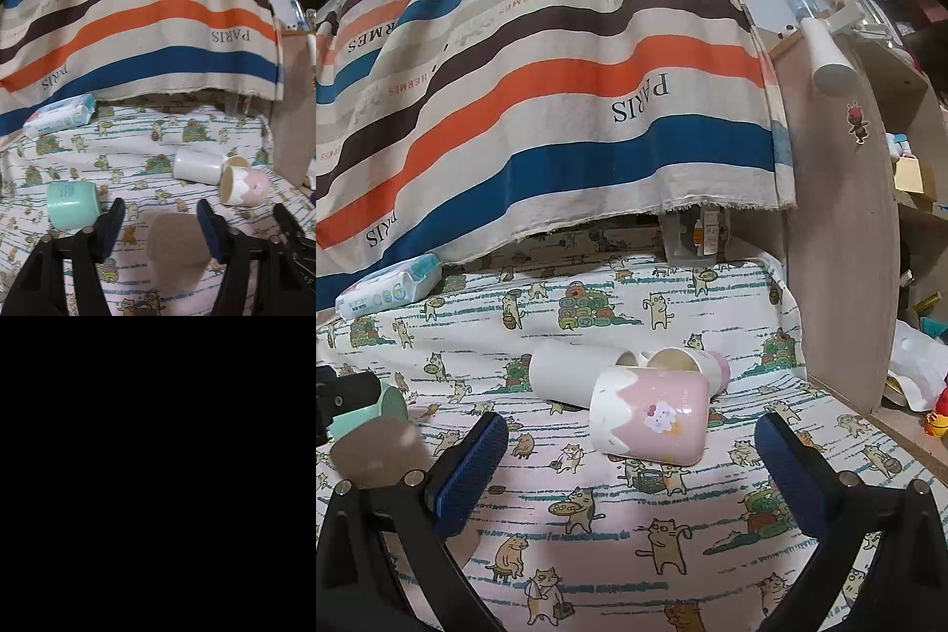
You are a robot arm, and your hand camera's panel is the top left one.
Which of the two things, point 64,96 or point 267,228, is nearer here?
point 267,228

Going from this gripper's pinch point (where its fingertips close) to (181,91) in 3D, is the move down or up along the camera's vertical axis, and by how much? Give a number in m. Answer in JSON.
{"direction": "up", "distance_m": 0.187}

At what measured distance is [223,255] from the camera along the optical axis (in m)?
0.059

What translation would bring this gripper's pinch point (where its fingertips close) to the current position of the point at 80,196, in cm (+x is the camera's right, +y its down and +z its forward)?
(-12.8, 2.3, 8.6)

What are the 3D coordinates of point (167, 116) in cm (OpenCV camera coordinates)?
(2.4, -10.6, 37.4)

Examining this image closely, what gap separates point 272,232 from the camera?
207 millimetres

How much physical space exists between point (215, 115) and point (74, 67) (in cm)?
41.9

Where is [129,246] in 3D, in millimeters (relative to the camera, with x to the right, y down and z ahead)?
(-48, 148, 216)

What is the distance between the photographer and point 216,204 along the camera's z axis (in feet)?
0.978

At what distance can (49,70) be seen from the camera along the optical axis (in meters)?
0.297

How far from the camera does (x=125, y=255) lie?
0.198 meters

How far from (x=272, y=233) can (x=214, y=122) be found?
31.8 centimetres

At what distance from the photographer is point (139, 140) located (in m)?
0.366

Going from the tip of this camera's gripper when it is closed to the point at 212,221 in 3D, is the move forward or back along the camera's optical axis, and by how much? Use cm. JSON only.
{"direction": "back", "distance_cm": 4.6}

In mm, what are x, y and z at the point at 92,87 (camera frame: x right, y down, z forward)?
(-181, -197, 352)

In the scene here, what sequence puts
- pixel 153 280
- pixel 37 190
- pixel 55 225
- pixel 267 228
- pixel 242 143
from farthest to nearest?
pixel 242 143 → pixel 37 190 → pixel 267 228 → pixel 55 225 → pixel 153 280

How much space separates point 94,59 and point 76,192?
323 millimetres

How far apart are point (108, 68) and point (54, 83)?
0.189 meters

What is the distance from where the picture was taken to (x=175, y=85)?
0.300 metres

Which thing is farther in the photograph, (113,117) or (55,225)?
(113,117)

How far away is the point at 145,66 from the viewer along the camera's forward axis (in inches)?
12.43

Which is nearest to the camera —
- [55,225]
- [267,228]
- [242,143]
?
[55,225]

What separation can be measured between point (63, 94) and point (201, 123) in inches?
16.33

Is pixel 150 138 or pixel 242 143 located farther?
pixel 242 143

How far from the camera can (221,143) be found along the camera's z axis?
1.376ft

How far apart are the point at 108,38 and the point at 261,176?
47.1cm

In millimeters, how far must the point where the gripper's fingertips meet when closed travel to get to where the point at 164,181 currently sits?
251
